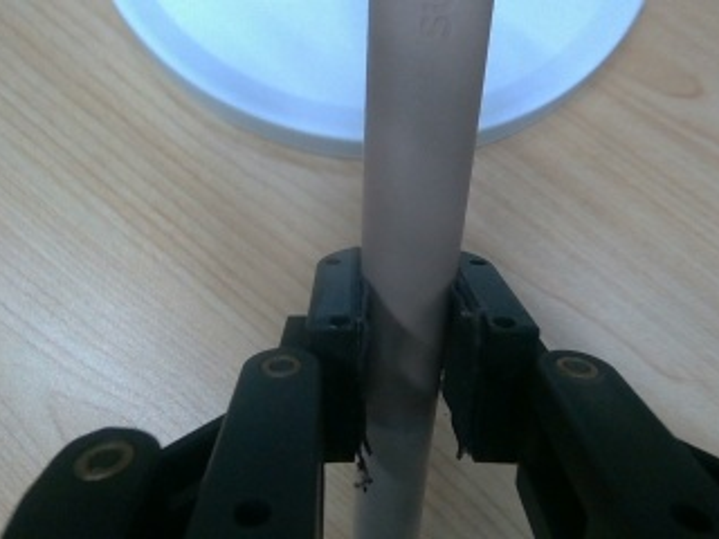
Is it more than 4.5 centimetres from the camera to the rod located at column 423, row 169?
Yes
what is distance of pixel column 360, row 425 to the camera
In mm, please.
~83 millimetres
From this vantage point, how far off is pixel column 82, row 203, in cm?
~15.7 centimetres
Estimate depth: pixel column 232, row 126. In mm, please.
~166 millimetres
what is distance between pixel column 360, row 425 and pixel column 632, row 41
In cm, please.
~18.1 centimetres
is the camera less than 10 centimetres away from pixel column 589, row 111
No
